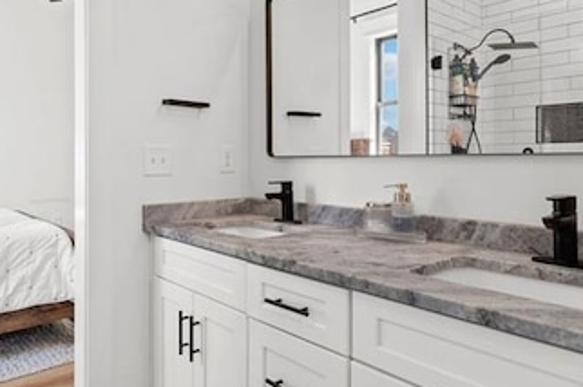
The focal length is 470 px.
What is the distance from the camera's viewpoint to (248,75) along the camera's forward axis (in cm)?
221

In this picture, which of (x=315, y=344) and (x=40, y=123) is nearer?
(x=315, y=344)

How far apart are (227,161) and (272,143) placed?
23 centimetres

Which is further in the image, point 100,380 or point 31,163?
point 31,163

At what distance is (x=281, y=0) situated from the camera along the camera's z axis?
2054 mm

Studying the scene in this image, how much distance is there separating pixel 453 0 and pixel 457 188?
24.0 inches

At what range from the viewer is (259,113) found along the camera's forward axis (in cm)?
219

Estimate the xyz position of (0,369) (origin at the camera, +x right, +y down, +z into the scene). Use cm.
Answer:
(-157, 94, 249)

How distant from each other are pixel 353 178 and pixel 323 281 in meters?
0.79

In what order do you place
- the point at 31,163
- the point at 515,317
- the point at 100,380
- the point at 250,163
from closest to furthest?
1. the point at 515,317
2. the point at 100,380
3. the point at 250,163
4. the point at 31,163

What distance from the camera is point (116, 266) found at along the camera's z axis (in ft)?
5.94

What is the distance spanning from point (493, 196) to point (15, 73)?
5070mm

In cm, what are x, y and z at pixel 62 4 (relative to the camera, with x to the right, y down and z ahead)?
(-258, -213, 495)

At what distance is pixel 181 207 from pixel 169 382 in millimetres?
684

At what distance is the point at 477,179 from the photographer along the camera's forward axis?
1.50 m

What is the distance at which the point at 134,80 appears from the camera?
182 cm

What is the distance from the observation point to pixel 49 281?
286 cm

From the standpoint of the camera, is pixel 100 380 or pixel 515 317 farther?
pixel 100 380

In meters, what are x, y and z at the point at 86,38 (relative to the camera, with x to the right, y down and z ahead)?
(-0.77, -0.58, 1.66)

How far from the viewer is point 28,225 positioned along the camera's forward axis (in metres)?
3.15

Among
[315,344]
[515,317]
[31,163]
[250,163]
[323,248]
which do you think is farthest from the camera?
[31,163]

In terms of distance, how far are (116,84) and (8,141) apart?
12.5 feet

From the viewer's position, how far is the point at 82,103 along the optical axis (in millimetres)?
1693
